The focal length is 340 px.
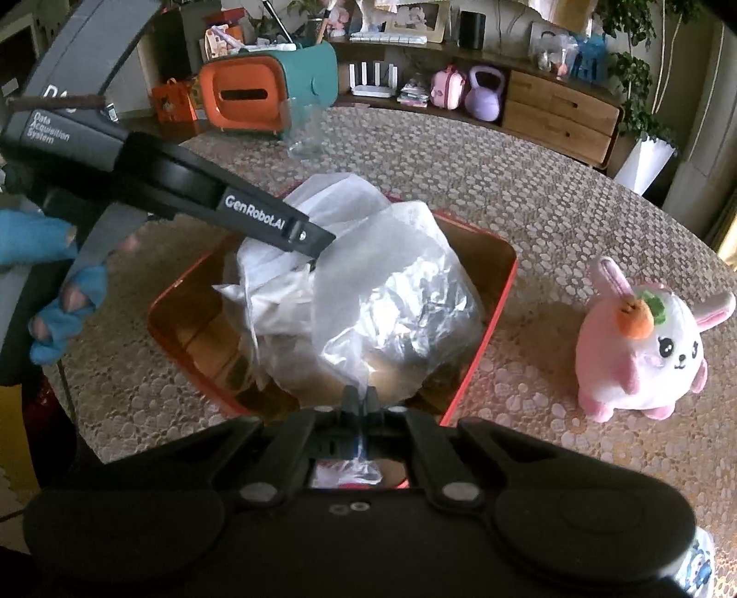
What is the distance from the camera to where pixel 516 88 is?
44.09 inches

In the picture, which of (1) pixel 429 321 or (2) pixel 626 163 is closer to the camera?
(1) pixel 429 321

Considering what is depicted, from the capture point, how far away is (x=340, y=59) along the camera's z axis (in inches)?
57.56

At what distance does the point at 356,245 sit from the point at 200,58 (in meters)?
2.601

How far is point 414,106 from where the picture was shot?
142.7 centimetres

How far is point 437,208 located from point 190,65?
2.489 m

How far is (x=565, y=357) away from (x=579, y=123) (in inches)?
56.08

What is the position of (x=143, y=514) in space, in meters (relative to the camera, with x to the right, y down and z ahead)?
(-0.038, 0.035, 0.043)

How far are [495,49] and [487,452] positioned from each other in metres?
1.925

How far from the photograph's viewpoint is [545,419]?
8.05 inches

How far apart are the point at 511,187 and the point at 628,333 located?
286 mm

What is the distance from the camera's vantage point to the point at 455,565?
0.125 feet

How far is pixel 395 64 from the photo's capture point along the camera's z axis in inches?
56.48

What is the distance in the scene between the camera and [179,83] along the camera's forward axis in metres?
1.742

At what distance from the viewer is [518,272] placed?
0.954 ft

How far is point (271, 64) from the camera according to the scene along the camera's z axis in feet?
1.181

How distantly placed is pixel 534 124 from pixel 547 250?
130.6 cm

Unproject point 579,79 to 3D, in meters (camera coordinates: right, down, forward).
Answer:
(1.024, -1.108, 1.081)

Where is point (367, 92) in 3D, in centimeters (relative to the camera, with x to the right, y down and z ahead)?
(3.0, -116.6, 153.0)

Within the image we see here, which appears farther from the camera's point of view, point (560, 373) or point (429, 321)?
point (560, 373)

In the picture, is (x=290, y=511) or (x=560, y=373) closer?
(x=290, y=511)

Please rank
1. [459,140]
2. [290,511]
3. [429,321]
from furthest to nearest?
[459,140] > [429,321] > [290,511]

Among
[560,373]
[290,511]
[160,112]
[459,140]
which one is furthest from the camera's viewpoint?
[160,112]
